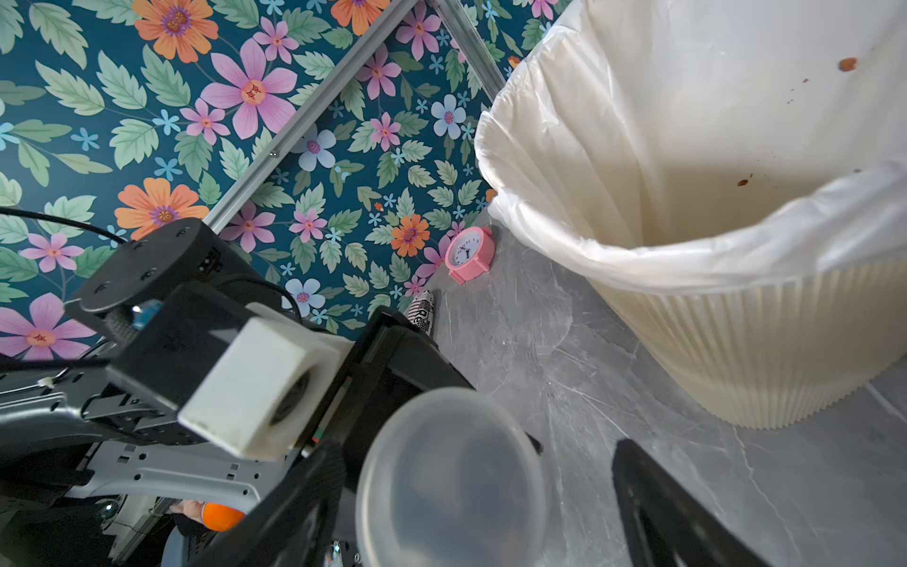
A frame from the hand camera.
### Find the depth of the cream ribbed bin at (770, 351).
6.5 in

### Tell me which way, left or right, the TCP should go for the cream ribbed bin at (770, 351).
right

